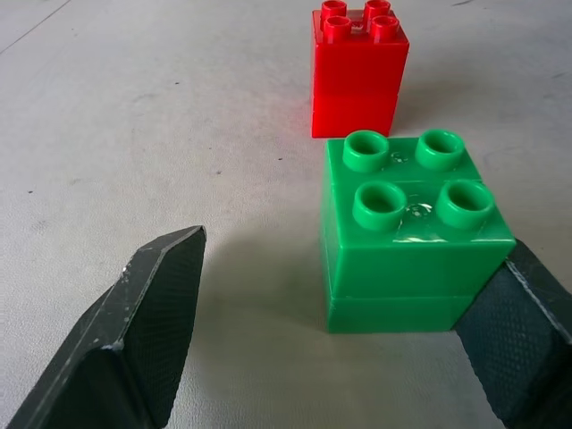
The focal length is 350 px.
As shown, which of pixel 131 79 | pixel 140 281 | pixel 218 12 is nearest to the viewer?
pixel 140 281

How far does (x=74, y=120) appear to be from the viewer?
0.514 ft

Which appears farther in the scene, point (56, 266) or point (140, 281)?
point (56, 266)

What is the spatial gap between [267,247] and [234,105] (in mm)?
80

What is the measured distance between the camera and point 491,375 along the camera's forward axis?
71 millimetres

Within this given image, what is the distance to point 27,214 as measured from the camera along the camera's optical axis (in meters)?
0.119

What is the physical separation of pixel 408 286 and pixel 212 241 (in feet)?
0.198

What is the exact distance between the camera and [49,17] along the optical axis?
0.248 metres

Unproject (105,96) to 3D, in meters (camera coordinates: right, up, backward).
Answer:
(-0.087, 0.058, -0.169)

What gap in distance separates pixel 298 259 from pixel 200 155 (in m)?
0.061

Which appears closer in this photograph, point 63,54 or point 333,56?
point 333,56

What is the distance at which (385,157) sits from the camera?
79 millimetres

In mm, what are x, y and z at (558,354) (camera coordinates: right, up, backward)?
(45, -23, -57)

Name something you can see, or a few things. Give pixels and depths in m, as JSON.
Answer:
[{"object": "green cube", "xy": [411, 223], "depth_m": 0.070}]

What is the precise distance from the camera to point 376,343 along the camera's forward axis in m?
0.089

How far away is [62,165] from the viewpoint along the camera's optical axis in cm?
13.6

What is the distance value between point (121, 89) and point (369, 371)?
0.168m

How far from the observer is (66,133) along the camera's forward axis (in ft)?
0.492
